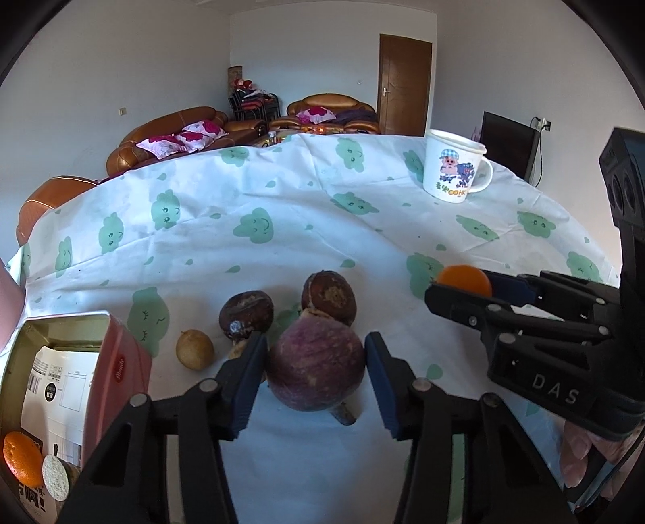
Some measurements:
**Can you tell how far the surface at x=482, y=137 is from the camera?**
143.2cm

**What is the direct line distance between the surface at x=476, y=390 and the surface at x=501, y=373?**
8.1cm

**How far does the surface at x=380, y=379 lie from the point of view of this shot?**
8.8cm

**camera to the surface at x=501, y=373 distance pls**
6.5cm

